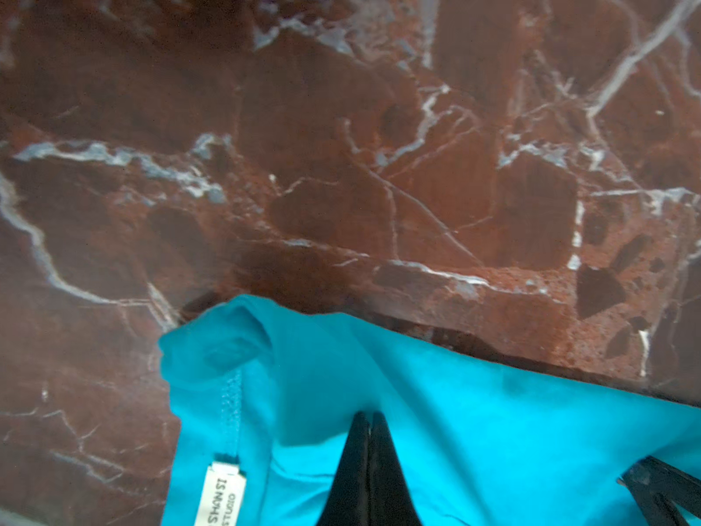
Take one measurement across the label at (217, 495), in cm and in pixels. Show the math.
True span ≈ 1.6 cm
Edges: (202, 492), (241, 501)
Span in the image = sqrt((241 - 202)^2 + (501 - 492)^2) = 40 px
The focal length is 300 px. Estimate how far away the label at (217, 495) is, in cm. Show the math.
Distance = focal length * true span / span in the image = 300 * 1.6 / 40 = 12.0 cm
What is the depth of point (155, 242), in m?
0.10
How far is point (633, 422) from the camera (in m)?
0.15
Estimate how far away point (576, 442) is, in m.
0.15
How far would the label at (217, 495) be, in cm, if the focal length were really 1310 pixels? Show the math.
Distance = focal length * true span / span in the image = 1310 * 1.6 / 40 = 52.4 cm
